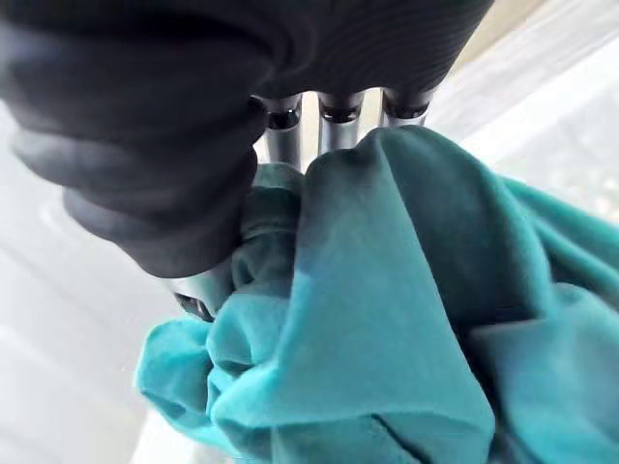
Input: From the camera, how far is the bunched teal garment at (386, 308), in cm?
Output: 6.3 cm
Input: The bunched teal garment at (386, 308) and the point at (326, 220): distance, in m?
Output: 0.024 m
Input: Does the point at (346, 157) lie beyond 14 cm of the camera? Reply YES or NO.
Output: NO
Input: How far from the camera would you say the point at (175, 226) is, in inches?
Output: 2.3 in
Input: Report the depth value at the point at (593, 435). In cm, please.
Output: 5.3 cm
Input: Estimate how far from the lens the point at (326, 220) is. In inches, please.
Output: 2.7 in
